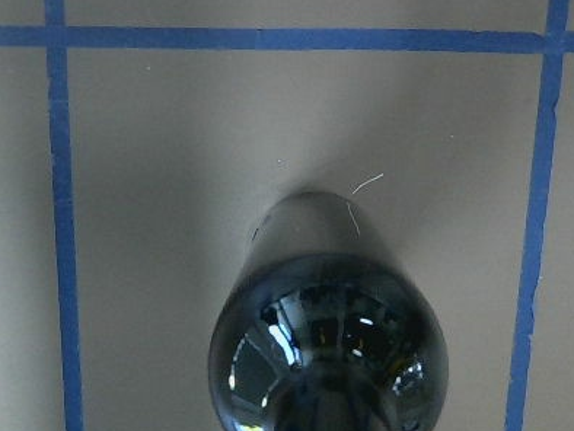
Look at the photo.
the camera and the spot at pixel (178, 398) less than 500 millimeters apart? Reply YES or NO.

YES

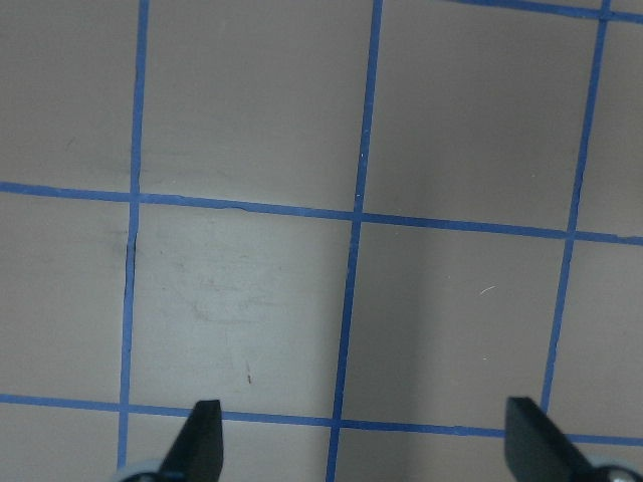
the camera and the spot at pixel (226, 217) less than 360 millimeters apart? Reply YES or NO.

NO

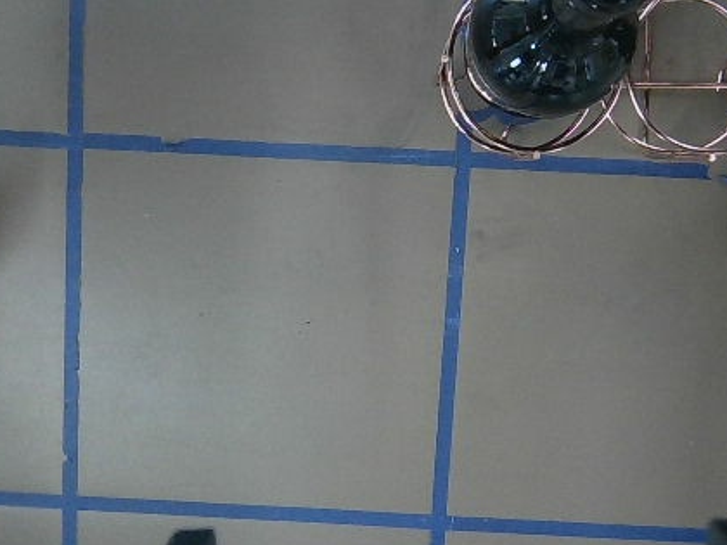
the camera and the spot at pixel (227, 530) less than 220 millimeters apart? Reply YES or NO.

NO

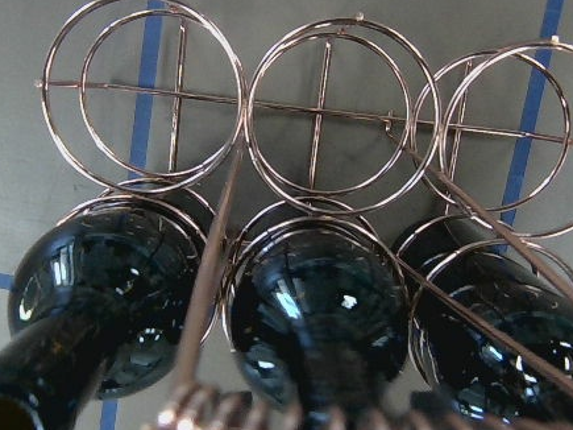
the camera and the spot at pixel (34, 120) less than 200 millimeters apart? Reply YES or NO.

NO

